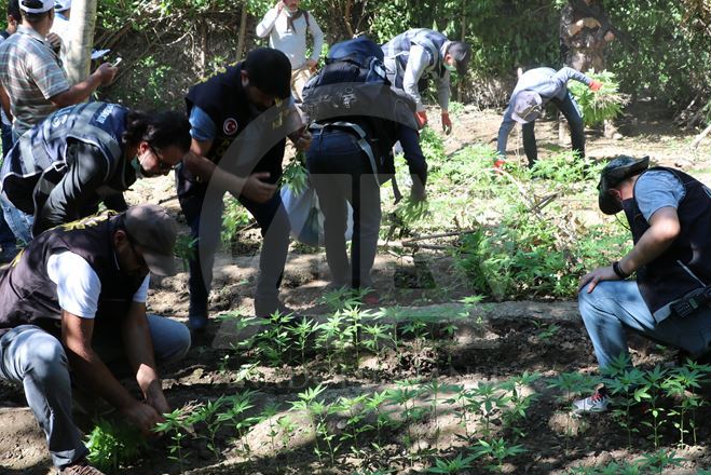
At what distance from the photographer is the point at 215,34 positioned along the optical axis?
1312 cm

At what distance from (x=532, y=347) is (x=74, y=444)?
2.43 metres

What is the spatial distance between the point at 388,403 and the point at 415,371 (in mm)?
679

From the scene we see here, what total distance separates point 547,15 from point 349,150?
8.41m

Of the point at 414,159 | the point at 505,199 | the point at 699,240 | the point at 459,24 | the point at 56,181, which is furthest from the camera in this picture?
the point at 459,24

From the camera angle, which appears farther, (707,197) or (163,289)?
(163,289)

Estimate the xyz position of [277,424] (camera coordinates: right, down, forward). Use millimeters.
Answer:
(-351, 847, 4030)

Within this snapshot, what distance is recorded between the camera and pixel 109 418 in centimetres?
420

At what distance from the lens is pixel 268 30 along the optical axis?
404 inches

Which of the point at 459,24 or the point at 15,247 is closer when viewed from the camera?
the point at 15,247

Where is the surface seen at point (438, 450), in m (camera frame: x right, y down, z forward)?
(0.37, 0.94, 3.93)

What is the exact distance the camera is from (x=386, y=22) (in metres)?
12.9

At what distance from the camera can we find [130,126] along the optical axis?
432cm

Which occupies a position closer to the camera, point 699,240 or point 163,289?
point 699,240

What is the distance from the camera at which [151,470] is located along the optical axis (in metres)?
4.10

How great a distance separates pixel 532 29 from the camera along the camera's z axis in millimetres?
12595

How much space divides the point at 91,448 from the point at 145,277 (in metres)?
0.80

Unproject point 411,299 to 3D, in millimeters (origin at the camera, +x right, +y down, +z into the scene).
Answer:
(354, 391, 5623)

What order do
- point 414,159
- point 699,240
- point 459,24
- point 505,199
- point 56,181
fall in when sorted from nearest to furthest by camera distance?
point 699,240, point 56,181, point 414,159, point 505,199, point 459,24

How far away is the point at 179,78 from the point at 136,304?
31.2 ft

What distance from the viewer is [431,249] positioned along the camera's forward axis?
649 centimetres

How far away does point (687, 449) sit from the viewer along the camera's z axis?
3.72 m

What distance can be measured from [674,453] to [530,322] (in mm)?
1522
